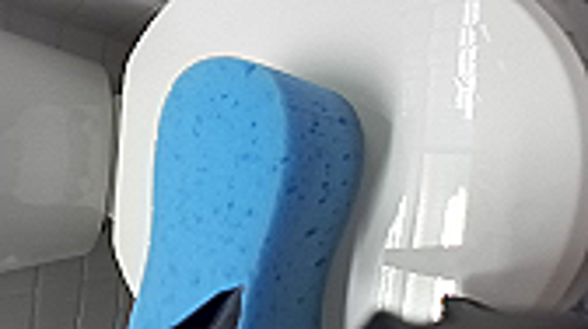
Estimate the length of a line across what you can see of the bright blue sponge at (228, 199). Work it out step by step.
Physical span ≈ 10.8 cm
Opposite edges: (157, 189), (344, 216)
Apparent span = sqrt((344 - 157)^2 + (216 - 189)^2) = 189 px
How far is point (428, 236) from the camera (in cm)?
14.0
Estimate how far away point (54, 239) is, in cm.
46.8
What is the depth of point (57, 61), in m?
0.463
